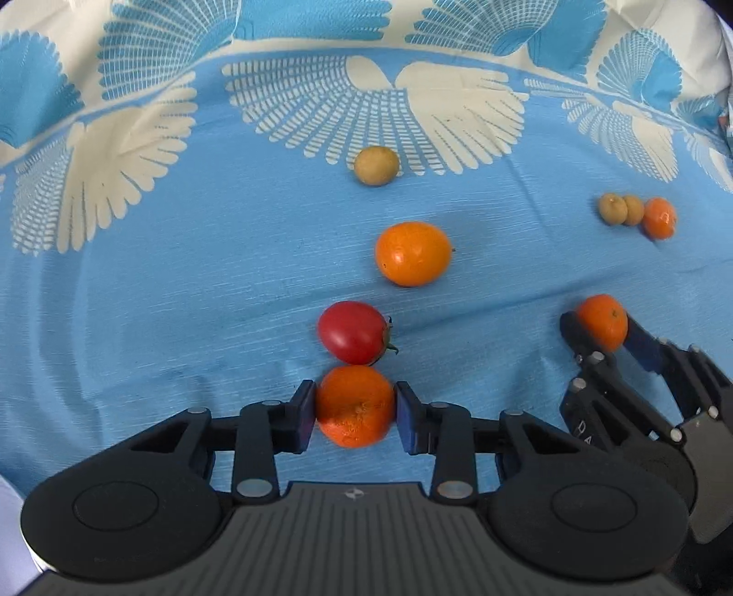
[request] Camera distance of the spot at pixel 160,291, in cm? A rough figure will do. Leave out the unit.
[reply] 18
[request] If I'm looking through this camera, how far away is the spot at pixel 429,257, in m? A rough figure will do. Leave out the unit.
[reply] 0.17
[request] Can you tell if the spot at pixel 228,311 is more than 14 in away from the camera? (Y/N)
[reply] N
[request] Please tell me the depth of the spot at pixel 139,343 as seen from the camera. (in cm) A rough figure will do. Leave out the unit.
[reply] 17
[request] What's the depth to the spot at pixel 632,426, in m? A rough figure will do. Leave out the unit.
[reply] 0.11
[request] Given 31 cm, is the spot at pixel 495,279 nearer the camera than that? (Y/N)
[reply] Y
